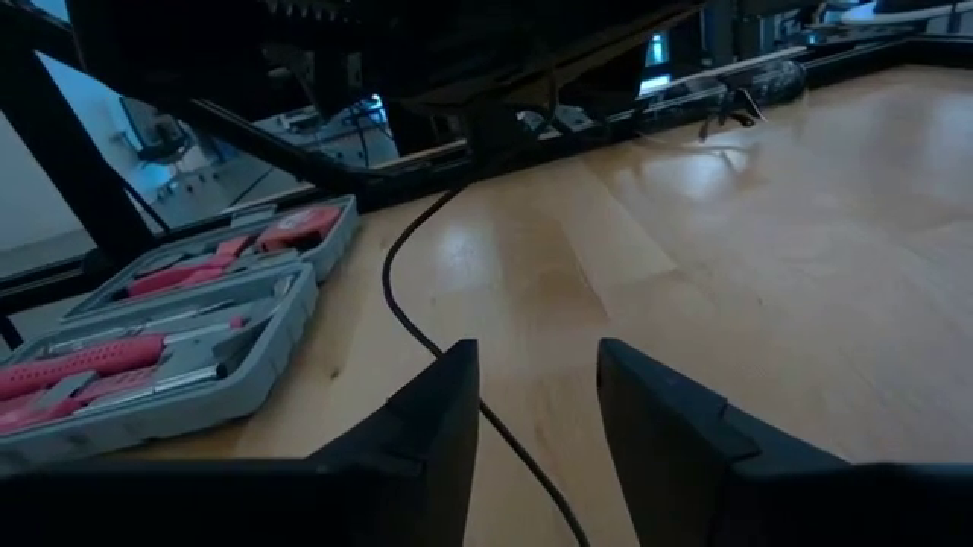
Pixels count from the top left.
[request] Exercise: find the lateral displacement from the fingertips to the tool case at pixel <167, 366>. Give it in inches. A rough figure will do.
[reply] 7 to the left
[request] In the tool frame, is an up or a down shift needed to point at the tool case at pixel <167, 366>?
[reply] down
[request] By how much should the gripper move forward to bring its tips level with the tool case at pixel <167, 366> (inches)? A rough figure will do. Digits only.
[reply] 5
